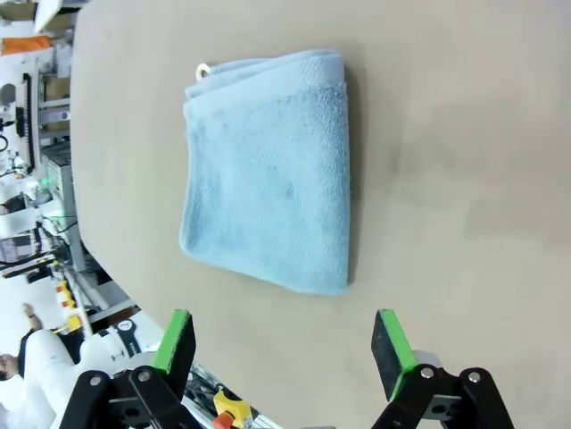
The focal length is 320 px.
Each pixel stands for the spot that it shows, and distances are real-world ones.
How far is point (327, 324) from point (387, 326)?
0.562 feet

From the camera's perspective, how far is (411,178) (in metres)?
0.20

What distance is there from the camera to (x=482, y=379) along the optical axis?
7.8cm

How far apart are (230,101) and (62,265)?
196.2 cm

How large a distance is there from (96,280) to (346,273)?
7.595ft

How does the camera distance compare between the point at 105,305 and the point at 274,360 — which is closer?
the point at 274,360

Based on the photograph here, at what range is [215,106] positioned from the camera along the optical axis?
0.895 feet

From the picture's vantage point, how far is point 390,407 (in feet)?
0.25

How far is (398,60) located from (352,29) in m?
0.04

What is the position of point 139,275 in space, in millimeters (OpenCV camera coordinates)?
(-256, 94, 519)

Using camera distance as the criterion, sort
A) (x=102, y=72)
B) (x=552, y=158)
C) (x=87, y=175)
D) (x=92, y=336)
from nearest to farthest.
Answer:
(x=552, y=158) → (x=102, y=72) → (x=87, y=175) → (x=92, y=336)

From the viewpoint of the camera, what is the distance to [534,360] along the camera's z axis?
163 mm

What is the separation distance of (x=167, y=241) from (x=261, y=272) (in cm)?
20.3

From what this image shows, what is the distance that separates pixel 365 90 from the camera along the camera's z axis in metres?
0.20

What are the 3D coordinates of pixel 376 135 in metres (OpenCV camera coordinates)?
(0.061, -0.058, 0.208)

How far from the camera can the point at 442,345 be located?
0.21m

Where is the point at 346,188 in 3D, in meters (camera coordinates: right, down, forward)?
(0.041, -0.023, 0.220)

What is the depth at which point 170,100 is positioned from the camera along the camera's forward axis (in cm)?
34.5

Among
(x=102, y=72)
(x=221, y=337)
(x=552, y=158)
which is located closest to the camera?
(x=552, y=158)

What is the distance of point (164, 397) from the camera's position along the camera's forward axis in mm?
78

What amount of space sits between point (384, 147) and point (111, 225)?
0.54 m

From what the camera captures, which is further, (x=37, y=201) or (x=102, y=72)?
(x=37, y=201)

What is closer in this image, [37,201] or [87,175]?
[87,175]
